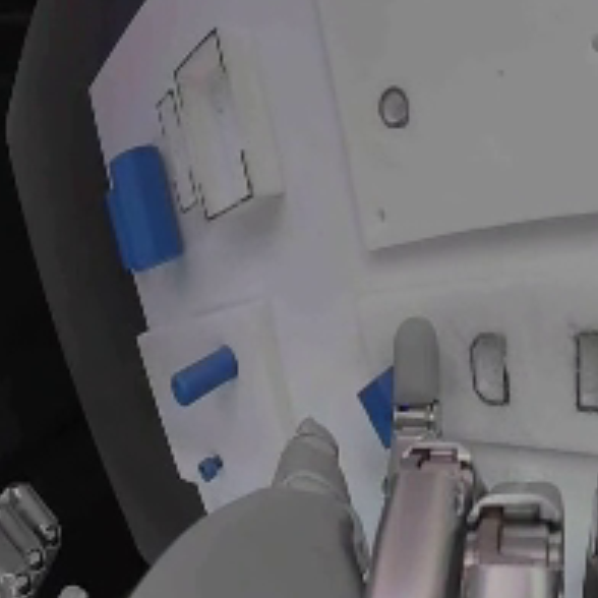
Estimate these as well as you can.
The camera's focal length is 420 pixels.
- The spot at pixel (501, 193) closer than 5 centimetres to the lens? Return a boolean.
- False
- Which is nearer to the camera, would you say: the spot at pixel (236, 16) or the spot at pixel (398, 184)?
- The spot at pixel (398, 184).
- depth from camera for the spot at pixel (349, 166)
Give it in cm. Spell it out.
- Seventeen centimetres.
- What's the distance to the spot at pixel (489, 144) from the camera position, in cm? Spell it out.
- Twelve centimetres.
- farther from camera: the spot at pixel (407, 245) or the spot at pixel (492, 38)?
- The spot at pixel (407, 245).
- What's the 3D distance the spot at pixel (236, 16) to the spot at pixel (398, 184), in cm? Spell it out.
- Eleven centimetres.
